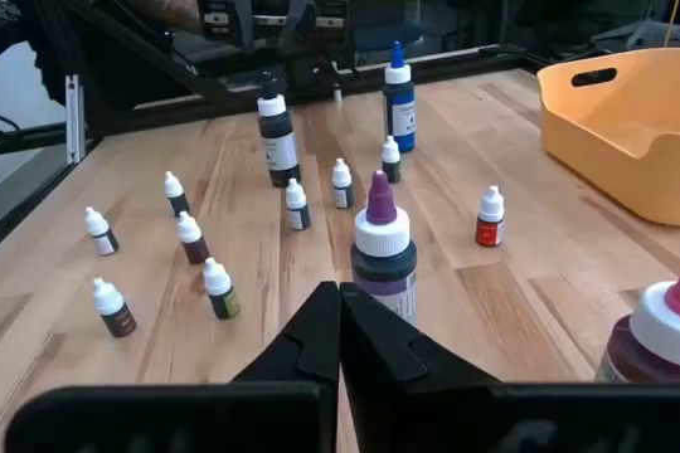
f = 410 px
Prompt: If this photo were flipped top to bottom, which half would the red-labelled bottle at pixel [652, 346] appear in, left or right? Answer in JSON.
Response: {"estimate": "right"}

Prompt: In the camera's view, which way would the purple-capped bottle at pixel [384, 249] need to slide to line up with the red-labelled bottle at pixel [652, 346]: right or left? Answer in JSON.
Response: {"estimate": "right"}

Prompt: If a person has spotted the white-capped bottle at pixel [101, 233], is looking rightward in the picture the right advice for finding the purple-capped bottle at pixel [384, 249]? Answer in JSON.
Response: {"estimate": "yes"}

Prompt: Seen from the wrist camera, should the robot steer its gripper left or right to approach the white-capped bottle at pixel [101, 233]? Answer in JSON.
Response: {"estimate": "left"}

Prompt: With y measured downward from the top of the image, whose center has the higher y number, the white-capped bottle at pixel [101, 233] or the red-labelled bottle at pixel [652, 346]? Answer in JSON.
Response: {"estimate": "the red-labelled bottle"}

Prompt: If detections are sorted by top-left-origin y in descending order, which comes first, the red-labelled bottle at pixel [652, 346] or the white-capped bottle at pixel [101, 233]? Answer in JSON.
Response: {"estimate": "the red-labelled bottle"}

